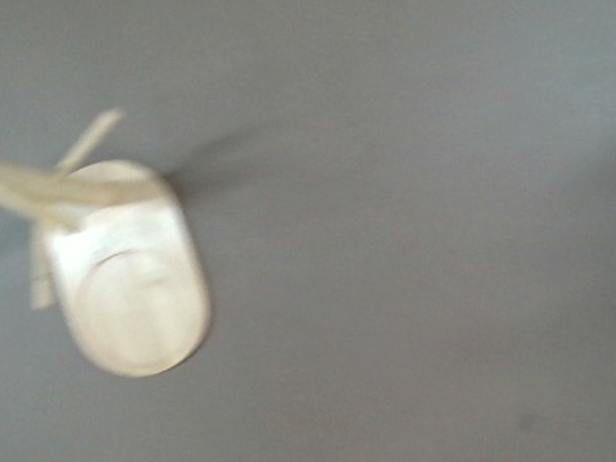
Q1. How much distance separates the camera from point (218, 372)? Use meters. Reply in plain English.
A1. From the lens, point (218, 372) is about 0.656 m away.

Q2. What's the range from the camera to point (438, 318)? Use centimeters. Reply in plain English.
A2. The camera sees point (438, 318) at a depth of 65.0 cm.

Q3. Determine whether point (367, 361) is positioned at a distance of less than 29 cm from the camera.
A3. no

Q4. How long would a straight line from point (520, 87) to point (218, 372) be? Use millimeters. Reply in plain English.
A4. Between point (520, 87) and point (218, 372), the distance is 426 mm.

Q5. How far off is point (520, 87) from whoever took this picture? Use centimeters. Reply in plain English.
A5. Point (520, 87) lies at roughly 65.0 cm from the camera.

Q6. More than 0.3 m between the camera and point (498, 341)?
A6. yes

